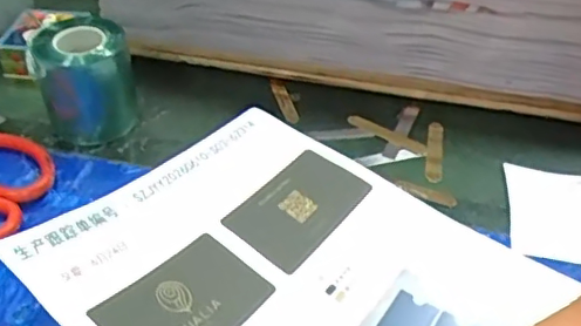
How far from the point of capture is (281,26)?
0.471 m

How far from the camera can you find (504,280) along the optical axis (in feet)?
1.210

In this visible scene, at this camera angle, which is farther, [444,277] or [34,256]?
[444,277]

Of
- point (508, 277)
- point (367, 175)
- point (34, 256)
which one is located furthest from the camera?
point (367, 175)

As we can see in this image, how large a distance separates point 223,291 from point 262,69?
0.696ft

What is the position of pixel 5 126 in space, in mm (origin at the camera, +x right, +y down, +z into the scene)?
(-192, -25, 436)

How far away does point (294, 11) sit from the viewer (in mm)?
461

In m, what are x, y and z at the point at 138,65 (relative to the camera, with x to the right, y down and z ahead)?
(-0.117, -0.075, 0.501)

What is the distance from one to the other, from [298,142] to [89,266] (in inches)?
6.59

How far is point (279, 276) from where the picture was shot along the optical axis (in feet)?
1.149

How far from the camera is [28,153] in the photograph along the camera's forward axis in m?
0.421

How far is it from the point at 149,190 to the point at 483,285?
19.1 centimetres

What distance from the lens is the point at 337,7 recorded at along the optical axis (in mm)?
454

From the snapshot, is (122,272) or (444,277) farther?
(444,277)

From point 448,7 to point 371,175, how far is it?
126mm

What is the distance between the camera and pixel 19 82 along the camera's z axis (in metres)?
0.477

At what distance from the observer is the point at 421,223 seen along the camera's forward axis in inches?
15.59

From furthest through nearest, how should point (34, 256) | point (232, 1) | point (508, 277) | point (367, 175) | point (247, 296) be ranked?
point (232, 1)
point (367, 175)
point (508, 277)
point (247, 296)
point (34, 256)

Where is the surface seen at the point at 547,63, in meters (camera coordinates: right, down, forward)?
(0.175, -0.068, 0.453)

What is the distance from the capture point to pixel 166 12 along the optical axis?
48.2cm

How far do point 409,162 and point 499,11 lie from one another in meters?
0.116

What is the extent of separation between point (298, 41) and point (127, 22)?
5.16 inches
